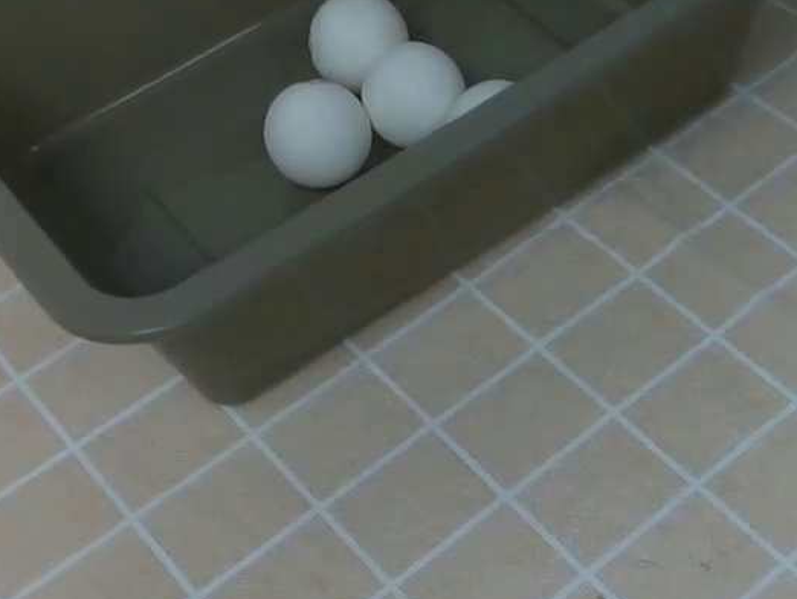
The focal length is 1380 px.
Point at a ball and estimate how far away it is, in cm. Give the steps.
Position in the image: (316, 116)
Edge pixels: (264, 135), (371, 135)
Apparent size = 371 − 264 = 107 px
Physical size ≈ 3.9 cm
Distance = focal length × physical size ÷ apparent size = 1380 × 3.9 ÷ 107 = 50.3 cm
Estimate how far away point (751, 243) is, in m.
0.504
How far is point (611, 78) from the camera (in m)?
0.465
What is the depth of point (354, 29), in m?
0.532
